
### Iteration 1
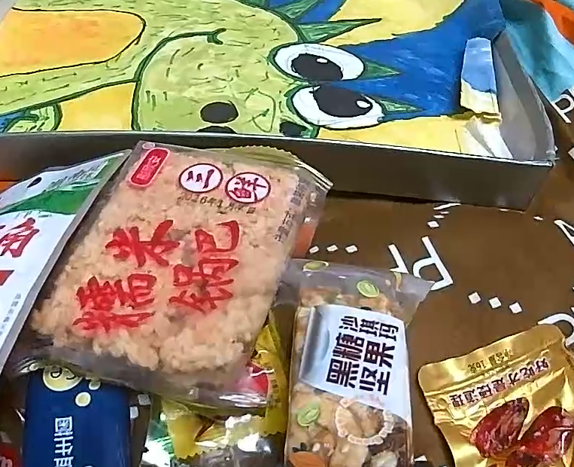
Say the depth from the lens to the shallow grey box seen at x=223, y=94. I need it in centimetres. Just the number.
30.4
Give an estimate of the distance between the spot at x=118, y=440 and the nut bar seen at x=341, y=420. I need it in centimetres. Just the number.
7.0
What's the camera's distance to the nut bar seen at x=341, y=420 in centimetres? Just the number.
14.1

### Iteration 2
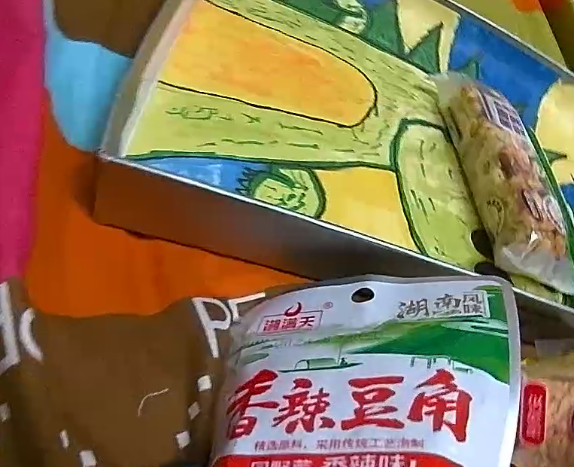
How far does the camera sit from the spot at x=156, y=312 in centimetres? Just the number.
17.5
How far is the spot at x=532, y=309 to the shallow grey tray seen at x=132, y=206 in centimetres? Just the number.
15.7
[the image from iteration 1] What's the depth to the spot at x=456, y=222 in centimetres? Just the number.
24.1
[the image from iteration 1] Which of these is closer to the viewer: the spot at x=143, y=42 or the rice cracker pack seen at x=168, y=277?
rice cracker pack seen at x=168, y=277
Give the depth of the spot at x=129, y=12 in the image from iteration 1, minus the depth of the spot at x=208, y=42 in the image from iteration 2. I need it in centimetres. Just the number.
7.8
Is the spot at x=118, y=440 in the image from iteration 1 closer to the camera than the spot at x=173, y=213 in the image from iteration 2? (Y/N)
Y
